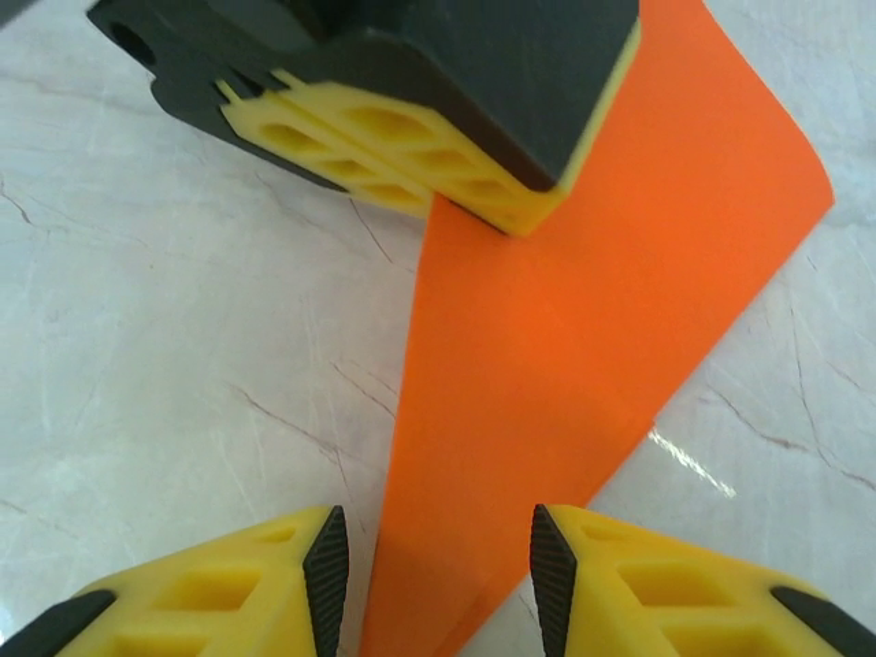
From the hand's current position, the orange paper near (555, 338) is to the right.
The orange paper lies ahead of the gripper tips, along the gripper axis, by 48 mm.
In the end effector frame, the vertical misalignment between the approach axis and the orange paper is 13 mm up.
